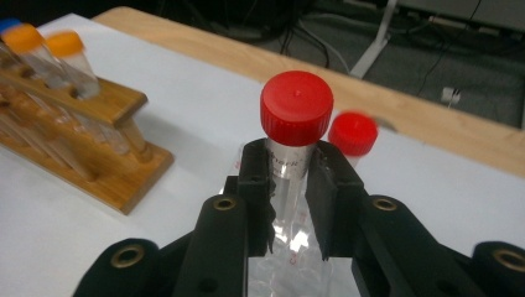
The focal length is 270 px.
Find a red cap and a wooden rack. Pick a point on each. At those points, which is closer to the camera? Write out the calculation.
Red cap: pixel (296, 95), depth ≈ 6.5 cm
Wooden rack: pixel (115, 176), depth ≈ 24.0 cm
Compare the depths: 6.5 < 24.0
Closer: red cap
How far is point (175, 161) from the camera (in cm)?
26.9
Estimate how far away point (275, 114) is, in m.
0.063
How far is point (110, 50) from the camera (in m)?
0.404
